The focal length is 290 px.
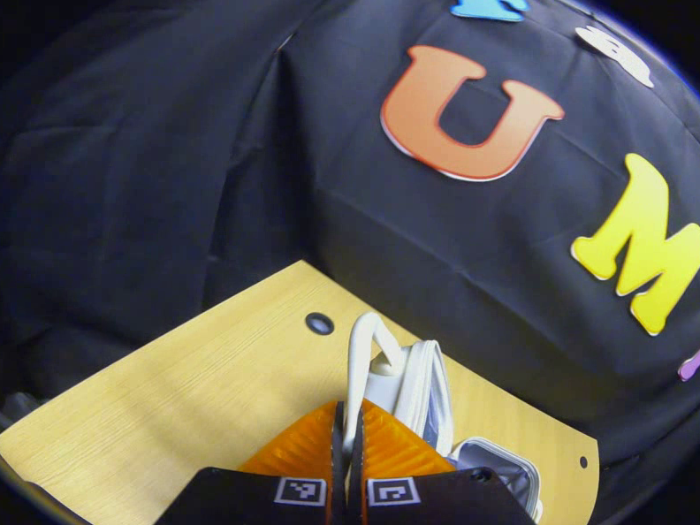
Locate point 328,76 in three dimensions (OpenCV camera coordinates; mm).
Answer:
(-49, -465, 493)

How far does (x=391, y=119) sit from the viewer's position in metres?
0.492

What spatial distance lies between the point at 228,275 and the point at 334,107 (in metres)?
0.577

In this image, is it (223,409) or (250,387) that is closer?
(223,409)

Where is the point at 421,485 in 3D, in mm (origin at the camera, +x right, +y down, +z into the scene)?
(20, 70, 53)

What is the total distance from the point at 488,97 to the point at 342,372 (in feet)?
2.049

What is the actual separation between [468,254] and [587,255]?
0.826 feet

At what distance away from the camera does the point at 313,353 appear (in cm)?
42.5

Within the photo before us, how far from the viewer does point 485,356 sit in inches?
21.67

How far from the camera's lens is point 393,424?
0.339 ft

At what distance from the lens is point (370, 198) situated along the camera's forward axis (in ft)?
1.822

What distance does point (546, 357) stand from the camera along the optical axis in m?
0.489

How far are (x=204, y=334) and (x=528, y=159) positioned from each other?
0.638 m

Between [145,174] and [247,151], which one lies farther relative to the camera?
[247,151]

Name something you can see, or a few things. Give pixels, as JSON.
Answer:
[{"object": "suitcase lid", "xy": [422, 388]}]

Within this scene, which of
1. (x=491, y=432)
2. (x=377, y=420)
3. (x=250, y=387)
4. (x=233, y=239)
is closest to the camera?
(x=377, y=420)

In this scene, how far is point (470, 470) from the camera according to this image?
2.24 inches

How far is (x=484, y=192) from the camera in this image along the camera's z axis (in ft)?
1.541
